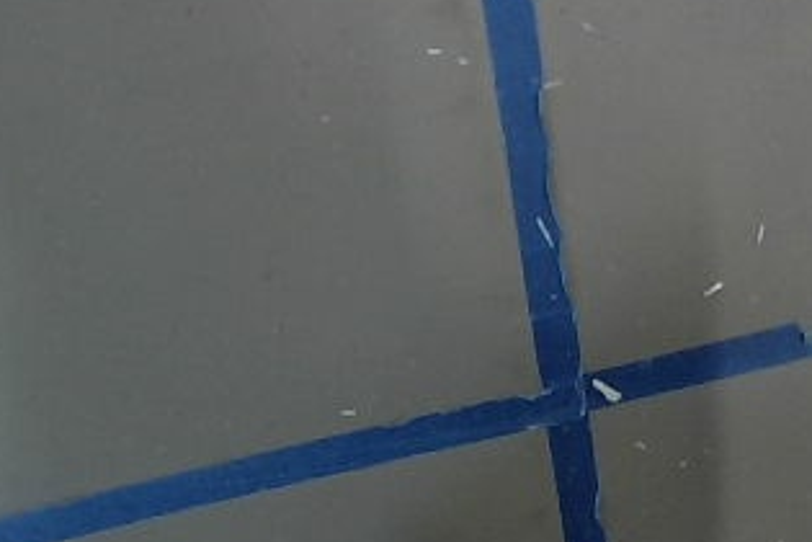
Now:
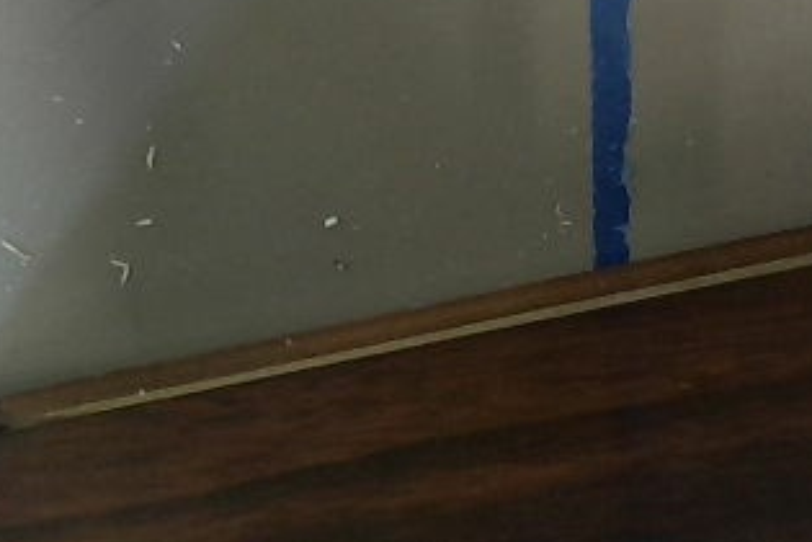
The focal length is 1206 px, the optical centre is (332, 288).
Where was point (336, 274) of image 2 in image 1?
out of view
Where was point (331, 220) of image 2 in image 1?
out of view
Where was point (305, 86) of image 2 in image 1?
out of view
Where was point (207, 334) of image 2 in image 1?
out of view
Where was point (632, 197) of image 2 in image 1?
out of view
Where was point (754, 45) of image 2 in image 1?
out of view
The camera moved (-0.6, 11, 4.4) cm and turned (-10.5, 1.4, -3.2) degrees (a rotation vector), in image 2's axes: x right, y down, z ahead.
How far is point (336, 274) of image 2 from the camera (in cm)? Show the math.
Same point in image 1: out of view, so can't triangulate
Depth ≈ 30.9 cm
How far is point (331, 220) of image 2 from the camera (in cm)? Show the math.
Same point in image 1: out of view, so can't triangulate
Depth ≈ 29.9 cm
